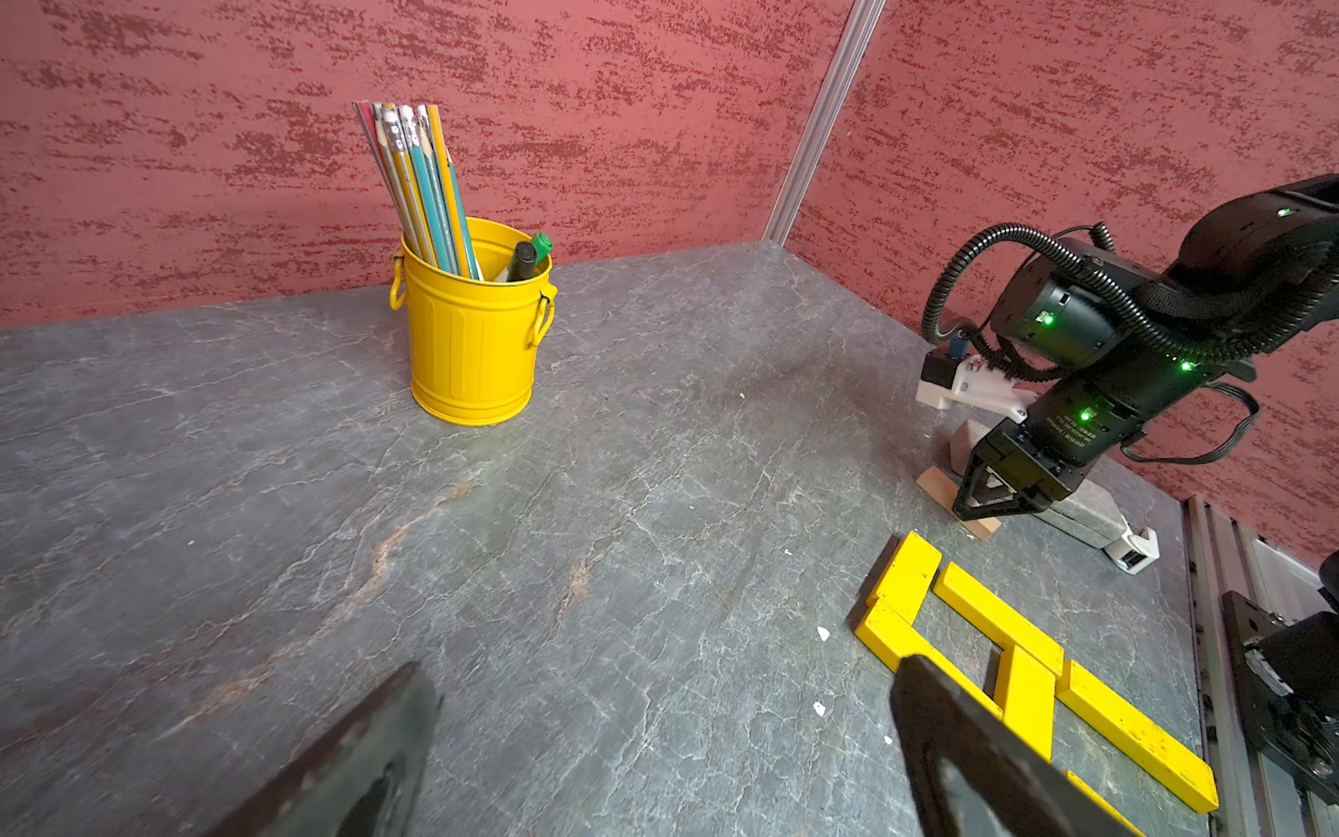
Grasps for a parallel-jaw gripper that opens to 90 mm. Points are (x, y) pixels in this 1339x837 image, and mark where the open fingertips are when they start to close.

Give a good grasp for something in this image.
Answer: [[865, 568], [930, 618]]

